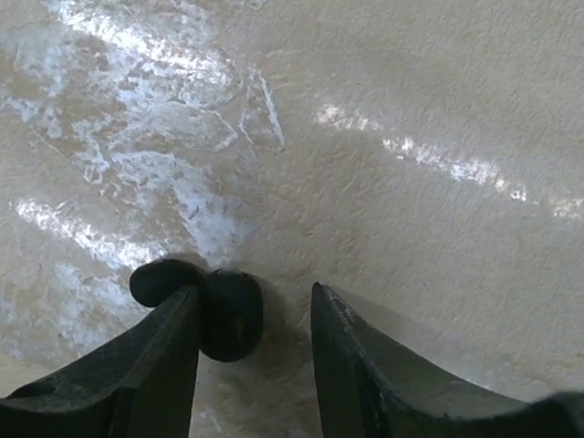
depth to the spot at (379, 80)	14.5 centimetres.
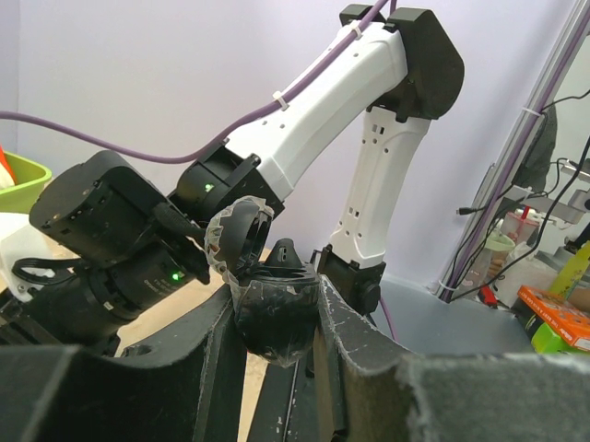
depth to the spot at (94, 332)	27.3 centimetres.
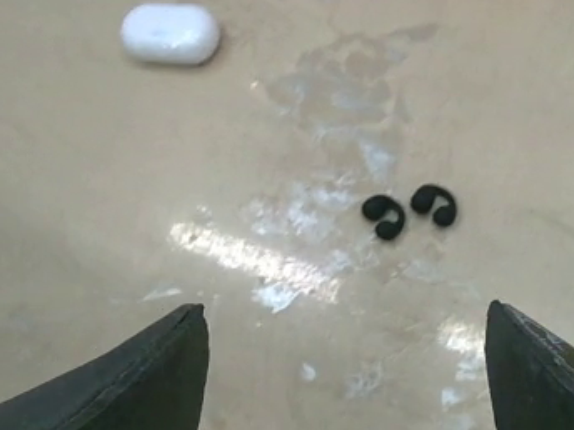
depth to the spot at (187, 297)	39.1 centimetres.
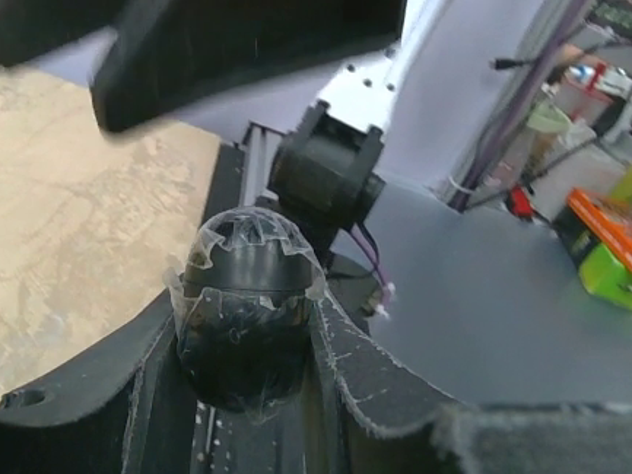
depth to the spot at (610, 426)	3.5 centimetres.
